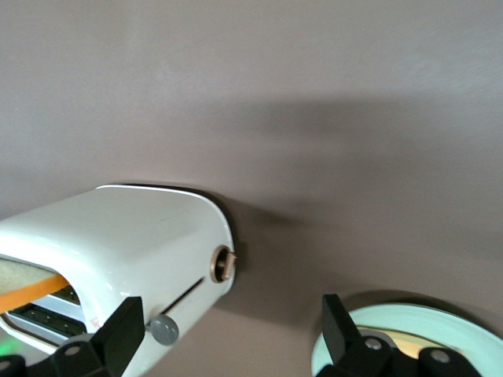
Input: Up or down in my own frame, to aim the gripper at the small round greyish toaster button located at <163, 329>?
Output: down
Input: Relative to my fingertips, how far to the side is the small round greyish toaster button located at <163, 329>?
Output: 2.3 in left
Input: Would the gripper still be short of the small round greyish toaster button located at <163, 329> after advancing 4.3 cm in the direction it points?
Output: yep
